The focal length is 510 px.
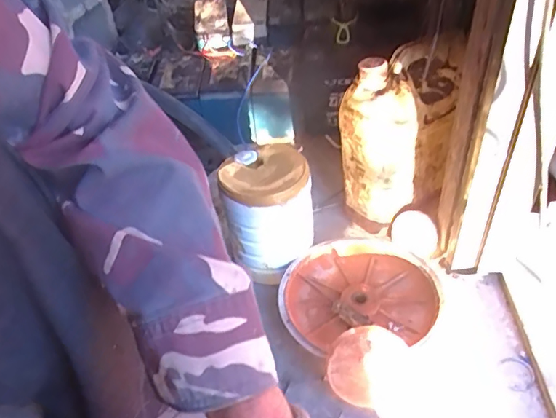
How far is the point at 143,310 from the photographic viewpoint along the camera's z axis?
29.5 centimetres

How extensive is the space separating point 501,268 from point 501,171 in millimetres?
186

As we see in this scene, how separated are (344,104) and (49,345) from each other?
50.3cm

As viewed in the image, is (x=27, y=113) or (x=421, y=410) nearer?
(x=27, y=113)

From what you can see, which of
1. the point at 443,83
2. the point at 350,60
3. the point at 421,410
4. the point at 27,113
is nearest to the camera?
the point at 27,113

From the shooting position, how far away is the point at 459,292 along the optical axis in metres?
0.746

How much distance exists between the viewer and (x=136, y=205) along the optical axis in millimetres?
302

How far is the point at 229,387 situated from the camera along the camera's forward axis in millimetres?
276

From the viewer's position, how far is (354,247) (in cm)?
77.2

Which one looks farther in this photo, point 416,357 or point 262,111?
point 262,111

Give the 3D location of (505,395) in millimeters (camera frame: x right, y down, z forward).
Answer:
(274, 225, 623)

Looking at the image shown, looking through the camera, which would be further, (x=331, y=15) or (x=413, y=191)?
(x=331, y=15)

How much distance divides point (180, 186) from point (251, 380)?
121mm

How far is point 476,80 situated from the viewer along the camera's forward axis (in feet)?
1.848

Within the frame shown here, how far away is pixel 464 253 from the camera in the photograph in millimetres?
742

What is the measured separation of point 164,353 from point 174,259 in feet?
0.176

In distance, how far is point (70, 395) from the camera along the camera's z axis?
48.9 centimetres

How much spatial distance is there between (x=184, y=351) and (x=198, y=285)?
0.037 m

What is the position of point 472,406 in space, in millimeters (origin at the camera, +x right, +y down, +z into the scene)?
(234, 237, 619)

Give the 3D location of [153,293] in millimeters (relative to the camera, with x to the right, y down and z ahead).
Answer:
(-72, 49, 294)

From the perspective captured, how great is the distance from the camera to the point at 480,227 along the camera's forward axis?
0.707 meters

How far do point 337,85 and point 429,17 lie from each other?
227mm

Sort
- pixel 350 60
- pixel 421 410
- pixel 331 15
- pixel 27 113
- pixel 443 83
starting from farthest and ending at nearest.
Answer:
pixel 331 15, pixel 350 60, pixel 443 83, pixel 421 410, pixel 27 113
